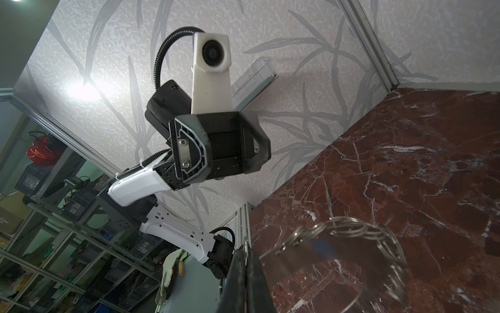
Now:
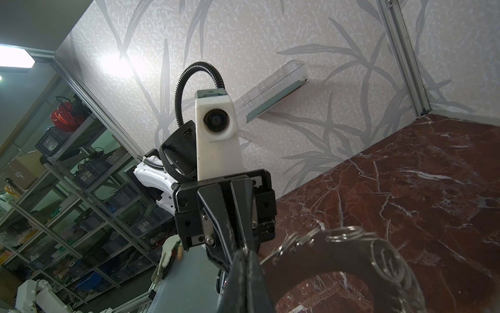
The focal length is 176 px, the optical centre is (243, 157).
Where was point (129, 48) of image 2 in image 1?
[92, 72]
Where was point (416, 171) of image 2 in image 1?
[392, 146]
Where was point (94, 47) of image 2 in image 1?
[54, 76]
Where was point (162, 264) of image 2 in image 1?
[164, 285]
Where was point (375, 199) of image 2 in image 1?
[358, 180]
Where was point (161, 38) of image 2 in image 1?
[124, 56]
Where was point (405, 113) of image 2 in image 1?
[376, 91]
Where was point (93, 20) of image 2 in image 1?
[48, 49]
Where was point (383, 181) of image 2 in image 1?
[363, 161]
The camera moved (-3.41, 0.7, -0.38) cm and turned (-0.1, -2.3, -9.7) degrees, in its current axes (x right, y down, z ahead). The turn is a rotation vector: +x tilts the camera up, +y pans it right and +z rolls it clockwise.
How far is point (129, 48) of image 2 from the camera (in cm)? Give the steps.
Match in image 1: (92, 72)
Lens distortion: small, but non-square pixels can throw off triangulation
Estimated depth: about 64.2 cm
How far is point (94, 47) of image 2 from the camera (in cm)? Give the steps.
Match in image 1: (54, 76)
Lens distortion: small, but non-square pixels can throw off triangulation
Estimated depth: about 64.6 cm
